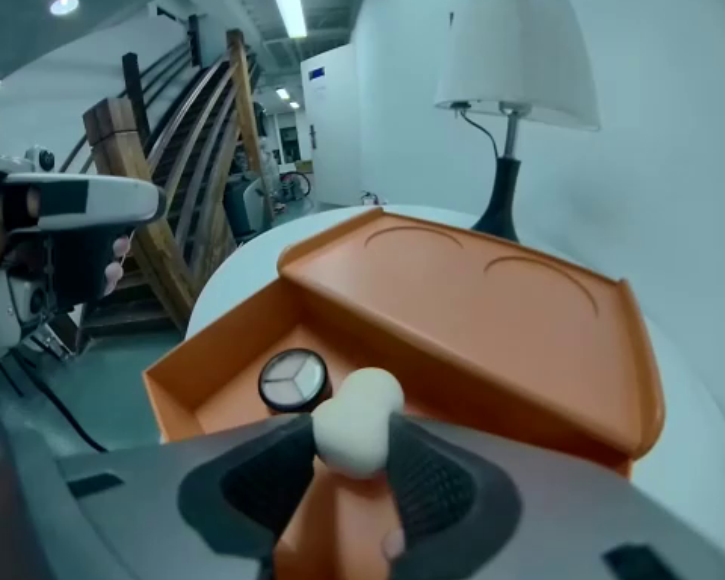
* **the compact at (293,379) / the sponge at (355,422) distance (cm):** 6
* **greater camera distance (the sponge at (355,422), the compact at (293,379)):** compact
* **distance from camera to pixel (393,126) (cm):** 125
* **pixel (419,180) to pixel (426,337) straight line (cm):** 113
